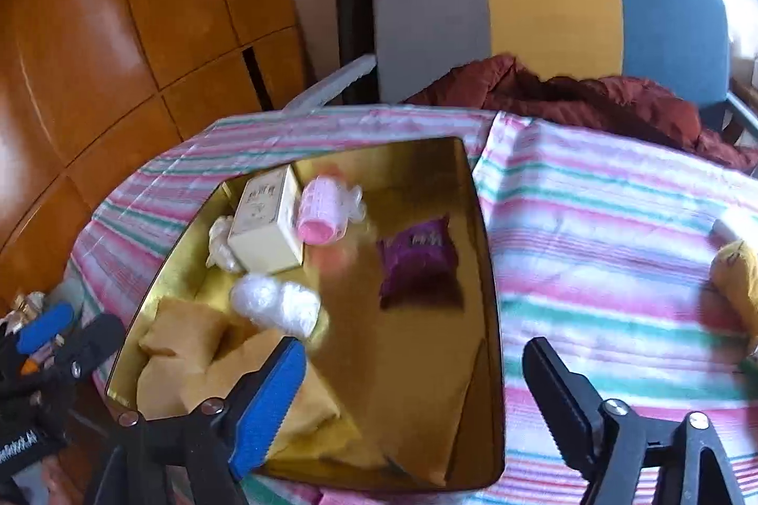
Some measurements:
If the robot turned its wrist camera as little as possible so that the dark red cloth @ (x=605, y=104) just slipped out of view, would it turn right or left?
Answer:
left
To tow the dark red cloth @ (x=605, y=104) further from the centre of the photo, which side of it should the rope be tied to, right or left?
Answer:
right
